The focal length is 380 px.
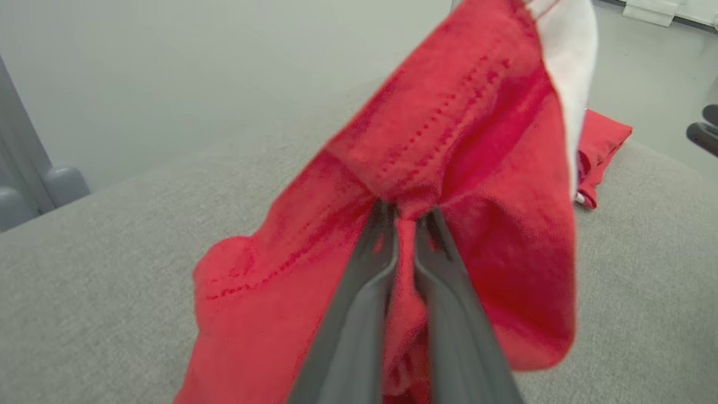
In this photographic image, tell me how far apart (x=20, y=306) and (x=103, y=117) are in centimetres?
39.2

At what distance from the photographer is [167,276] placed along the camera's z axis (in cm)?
24.0

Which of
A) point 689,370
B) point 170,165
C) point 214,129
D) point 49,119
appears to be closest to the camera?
point 689,370

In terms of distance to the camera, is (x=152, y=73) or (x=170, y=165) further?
(x=152, y=73)

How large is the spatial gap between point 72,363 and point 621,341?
0.321 m

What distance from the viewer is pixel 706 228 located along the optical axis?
0.339 metres

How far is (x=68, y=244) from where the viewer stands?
259 mm

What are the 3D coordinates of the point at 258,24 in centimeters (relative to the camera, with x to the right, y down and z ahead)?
(-16.8, -29.8, 62.1)

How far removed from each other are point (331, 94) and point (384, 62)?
181mm

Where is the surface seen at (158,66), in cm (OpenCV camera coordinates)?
(-28.7, -19.6, 54.8)

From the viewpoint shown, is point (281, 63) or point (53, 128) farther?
point (281, 63)

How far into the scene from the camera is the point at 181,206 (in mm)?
293

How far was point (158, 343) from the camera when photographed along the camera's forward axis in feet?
0.677

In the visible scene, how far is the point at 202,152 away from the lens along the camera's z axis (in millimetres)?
360

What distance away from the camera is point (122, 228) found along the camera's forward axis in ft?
0.892

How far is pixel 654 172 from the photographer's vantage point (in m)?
0.402

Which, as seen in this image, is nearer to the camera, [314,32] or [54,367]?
[54,367]

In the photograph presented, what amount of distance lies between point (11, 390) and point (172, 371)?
0.238 ft

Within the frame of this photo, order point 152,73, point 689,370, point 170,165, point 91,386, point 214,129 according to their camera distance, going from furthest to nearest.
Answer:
point 214,129 > point 152,73 > point 170,165 > point 689,370 > point 91,386

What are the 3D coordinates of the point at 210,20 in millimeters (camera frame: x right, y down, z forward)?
(-223, -275, 566)

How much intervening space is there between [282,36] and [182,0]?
0.599 ft

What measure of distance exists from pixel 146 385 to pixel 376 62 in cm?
83.6

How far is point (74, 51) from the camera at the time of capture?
467 millimetres
